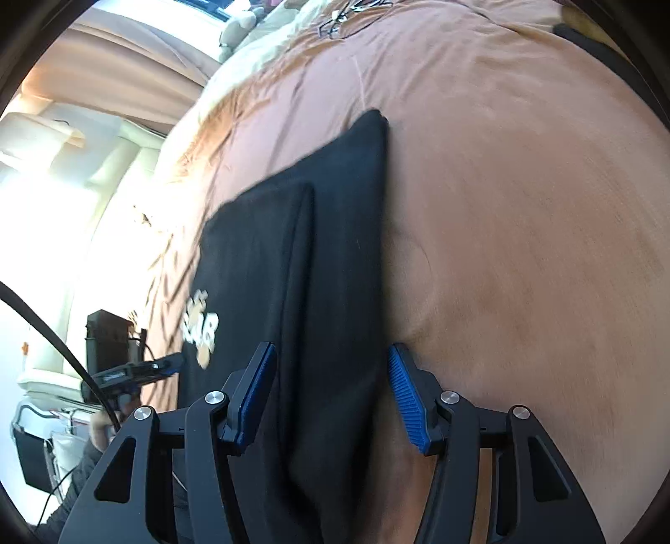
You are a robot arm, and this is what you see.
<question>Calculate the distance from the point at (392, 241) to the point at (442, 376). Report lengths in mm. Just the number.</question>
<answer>83</answer>
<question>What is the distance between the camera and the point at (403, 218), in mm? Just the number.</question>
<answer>152</answer>
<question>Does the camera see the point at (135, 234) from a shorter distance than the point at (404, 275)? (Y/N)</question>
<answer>N</answer>
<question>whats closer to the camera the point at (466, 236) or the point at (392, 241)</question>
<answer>point at (466, 236)</answer>
